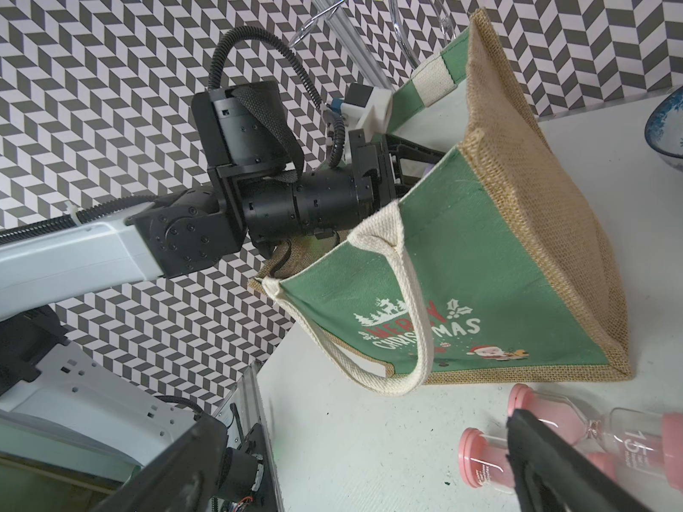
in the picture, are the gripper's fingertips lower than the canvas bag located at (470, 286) Yes.
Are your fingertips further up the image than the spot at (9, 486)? Yes.
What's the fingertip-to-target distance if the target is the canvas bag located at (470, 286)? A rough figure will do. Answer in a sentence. I estimate 142 mm.
